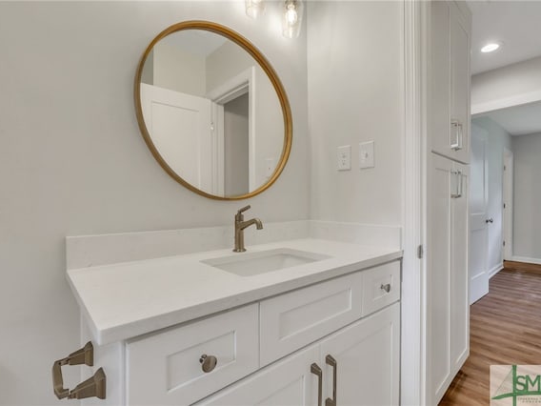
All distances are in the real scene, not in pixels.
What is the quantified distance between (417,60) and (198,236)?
1166 millimetres

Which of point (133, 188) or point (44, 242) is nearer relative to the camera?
point (44, 242)

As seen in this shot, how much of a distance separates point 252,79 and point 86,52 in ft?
2.28

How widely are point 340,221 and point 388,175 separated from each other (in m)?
0.34

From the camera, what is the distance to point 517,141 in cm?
505

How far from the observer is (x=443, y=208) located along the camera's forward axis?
4.59ft

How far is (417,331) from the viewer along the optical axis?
1161 mm

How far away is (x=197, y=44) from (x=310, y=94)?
678 mm

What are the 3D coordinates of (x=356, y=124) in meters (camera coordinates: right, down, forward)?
(0.43, -0.39, 1.39)

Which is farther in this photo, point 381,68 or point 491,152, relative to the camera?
point 491,152

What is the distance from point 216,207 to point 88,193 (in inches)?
18.9

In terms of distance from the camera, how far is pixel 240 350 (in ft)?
2.22

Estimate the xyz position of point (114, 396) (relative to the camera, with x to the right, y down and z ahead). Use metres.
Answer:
(-0.30, 0.37, 0.56)

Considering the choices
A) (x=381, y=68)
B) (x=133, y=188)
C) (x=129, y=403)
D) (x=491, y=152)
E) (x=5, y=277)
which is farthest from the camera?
(x=491, y=152)

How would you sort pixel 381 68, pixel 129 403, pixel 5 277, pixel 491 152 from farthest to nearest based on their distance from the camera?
pixel 491 152 → pixel 381 68 → pixel 5 277 → pixel 129 403

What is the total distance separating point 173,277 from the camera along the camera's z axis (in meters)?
0.83

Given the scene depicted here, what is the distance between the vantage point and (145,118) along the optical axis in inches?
42.2

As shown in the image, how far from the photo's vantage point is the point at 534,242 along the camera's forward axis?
4872 mm

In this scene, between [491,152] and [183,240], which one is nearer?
[183,240]

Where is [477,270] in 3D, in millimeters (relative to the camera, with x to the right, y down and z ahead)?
(2236, 724, 2958)

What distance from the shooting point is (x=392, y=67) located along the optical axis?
4.05ft

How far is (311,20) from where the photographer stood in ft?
5.30

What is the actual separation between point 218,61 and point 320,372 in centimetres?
127
